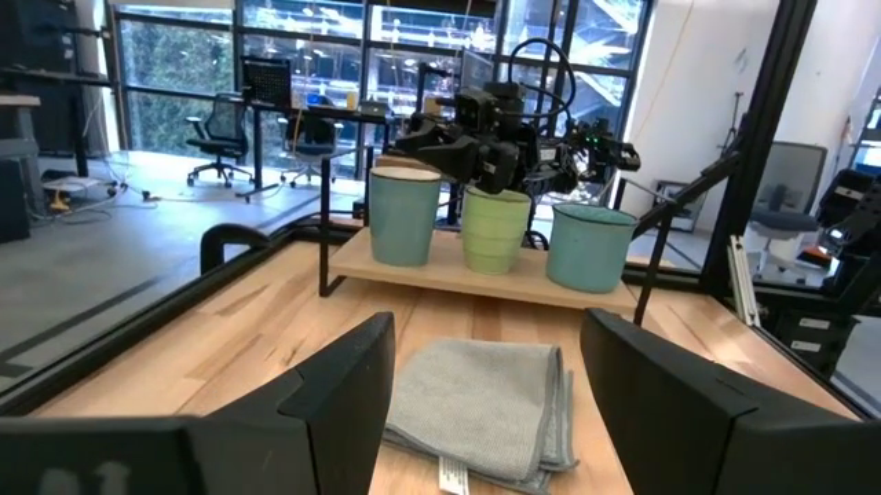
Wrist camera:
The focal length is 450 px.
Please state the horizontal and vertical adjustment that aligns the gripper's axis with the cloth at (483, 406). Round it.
Go 1 inch to the right and 8 inches down.
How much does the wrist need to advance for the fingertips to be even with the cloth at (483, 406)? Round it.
Still 8 inches.
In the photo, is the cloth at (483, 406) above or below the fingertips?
In the photo, the cloth at (483, 406) is below the fingertips.
